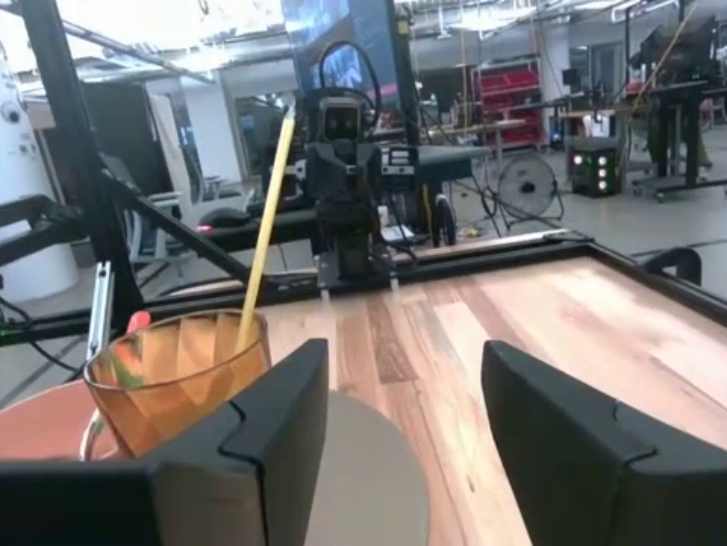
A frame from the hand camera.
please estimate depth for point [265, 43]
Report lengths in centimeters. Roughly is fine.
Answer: 492
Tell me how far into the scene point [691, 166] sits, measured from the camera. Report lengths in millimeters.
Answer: 4126
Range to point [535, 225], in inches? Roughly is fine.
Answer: 150
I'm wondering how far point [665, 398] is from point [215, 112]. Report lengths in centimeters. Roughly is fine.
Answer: 513
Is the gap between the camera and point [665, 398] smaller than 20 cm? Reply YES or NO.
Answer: NO
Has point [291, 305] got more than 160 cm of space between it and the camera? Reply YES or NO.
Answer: NO
